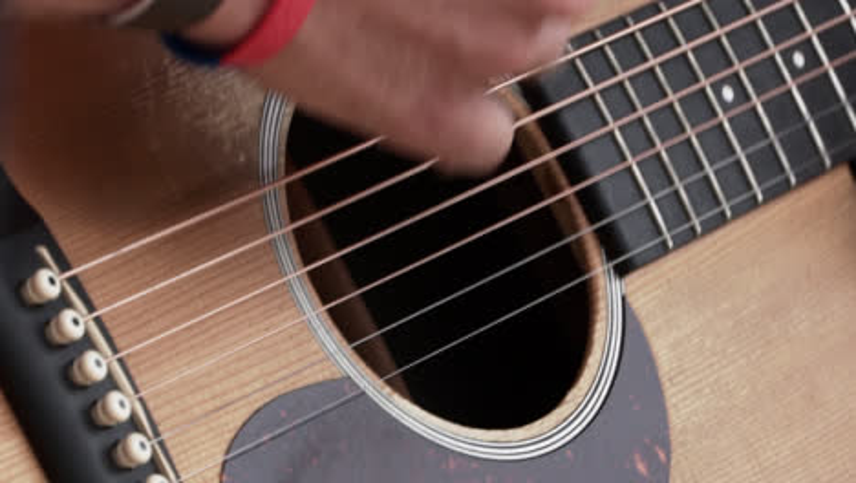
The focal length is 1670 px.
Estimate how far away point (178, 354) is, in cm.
34.8
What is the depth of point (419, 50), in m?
0.298
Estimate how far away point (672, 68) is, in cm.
39.7
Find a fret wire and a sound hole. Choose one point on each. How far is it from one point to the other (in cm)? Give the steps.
Fret wire: pixel (653, 138), depth ~ 39.3 cm
Sound hole: pixel (397, 306), depth ~ 41.8 cm
Offset across the image ~ 7.3 cm
Depth offset = 41.8 - 39.3 = 2.5 cm
Total distance = sqrt(offset across the image**2 + depth offset**2) = sqrt(7.3**2 + 2.5**2) = 7.7 cm
